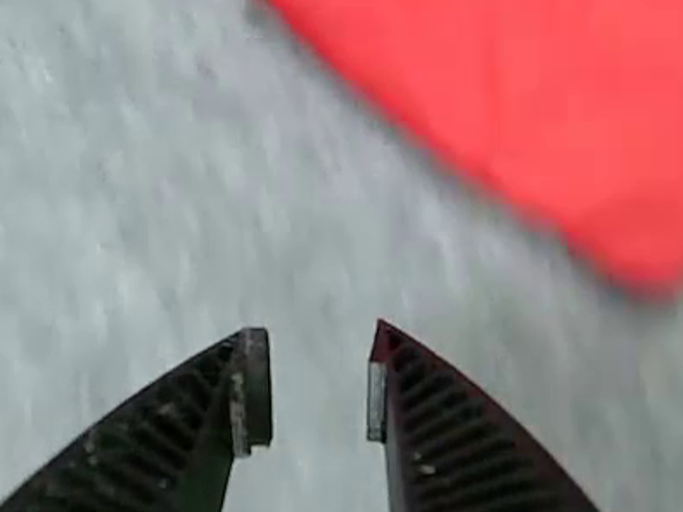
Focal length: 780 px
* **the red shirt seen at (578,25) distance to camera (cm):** 21
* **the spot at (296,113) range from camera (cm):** 21
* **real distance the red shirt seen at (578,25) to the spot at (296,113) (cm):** 8
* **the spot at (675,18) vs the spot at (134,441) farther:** spot at (675,18)
